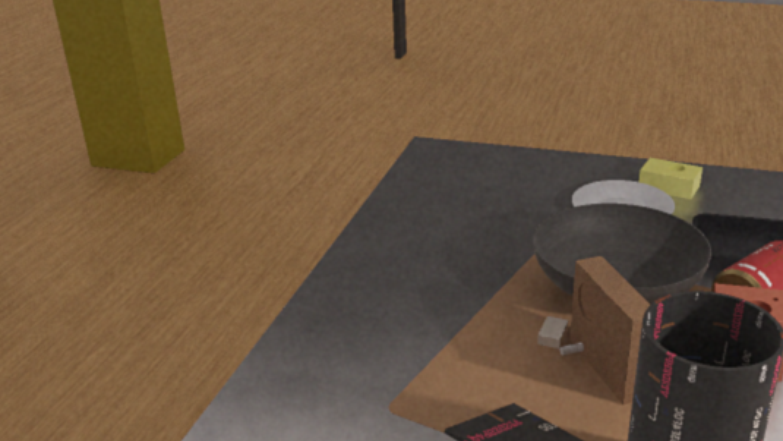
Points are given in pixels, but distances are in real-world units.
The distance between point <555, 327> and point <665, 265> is 205 millimeters.
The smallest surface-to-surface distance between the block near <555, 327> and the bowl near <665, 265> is 30 millimeters.
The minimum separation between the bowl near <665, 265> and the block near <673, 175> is 192 millimeters.
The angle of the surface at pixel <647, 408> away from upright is 0 deg.
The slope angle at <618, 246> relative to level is 36 deg.
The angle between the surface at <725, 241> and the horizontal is 0 deg.
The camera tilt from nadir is 62 deg.
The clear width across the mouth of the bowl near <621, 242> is 213 millimeters.
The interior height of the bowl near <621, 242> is 65 millimeters.
